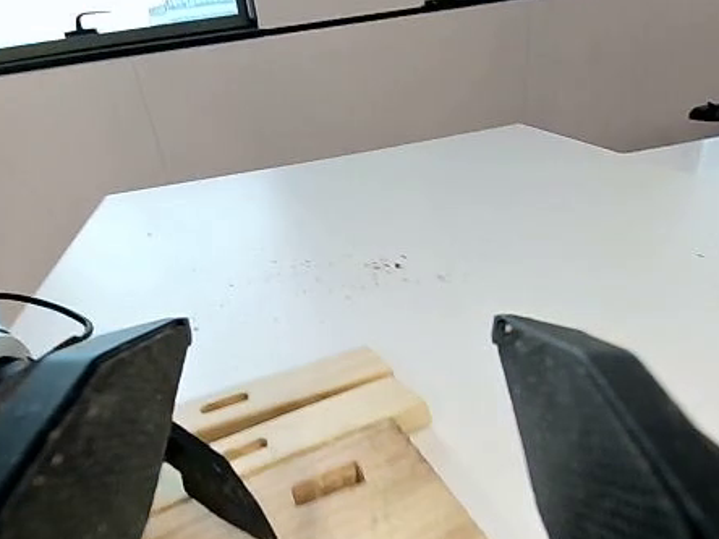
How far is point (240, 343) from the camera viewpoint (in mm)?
371

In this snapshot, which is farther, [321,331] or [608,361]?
[321,331]

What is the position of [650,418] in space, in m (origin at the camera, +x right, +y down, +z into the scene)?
(0.036, 0.018, 0.059)

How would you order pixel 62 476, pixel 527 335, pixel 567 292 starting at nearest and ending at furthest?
pixel 62 476 < pixel 527 335 < pixel 567 292

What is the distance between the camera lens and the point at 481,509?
21.5cm

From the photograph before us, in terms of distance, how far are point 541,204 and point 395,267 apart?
186mm

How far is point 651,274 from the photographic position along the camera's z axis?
36.6cm

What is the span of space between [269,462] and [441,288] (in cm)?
21.2

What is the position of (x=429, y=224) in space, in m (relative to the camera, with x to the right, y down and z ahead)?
(0.074, -0.047, 0.518)

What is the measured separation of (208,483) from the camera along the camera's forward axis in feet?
0.674

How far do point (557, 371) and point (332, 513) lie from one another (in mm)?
160

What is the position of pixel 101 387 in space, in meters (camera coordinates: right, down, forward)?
(-0.036, 0.017, 0.068)

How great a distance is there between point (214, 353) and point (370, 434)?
6.68 inches

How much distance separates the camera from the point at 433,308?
0.375 meters

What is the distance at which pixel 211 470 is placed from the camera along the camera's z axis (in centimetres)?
20.3

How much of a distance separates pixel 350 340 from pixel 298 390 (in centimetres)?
7.9

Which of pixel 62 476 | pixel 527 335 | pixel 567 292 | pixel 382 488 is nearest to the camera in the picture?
pixel 62 476

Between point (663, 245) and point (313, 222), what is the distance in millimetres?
349

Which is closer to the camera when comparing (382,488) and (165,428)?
(165,428)

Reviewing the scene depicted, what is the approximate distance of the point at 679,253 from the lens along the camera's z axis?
0.385 m

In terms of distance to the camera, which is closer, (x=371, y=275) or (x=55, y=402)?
(x=55, y=402)

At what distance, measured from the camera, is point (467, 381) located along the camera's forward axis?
294mm

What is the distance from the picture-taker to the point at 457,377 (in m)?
0.299
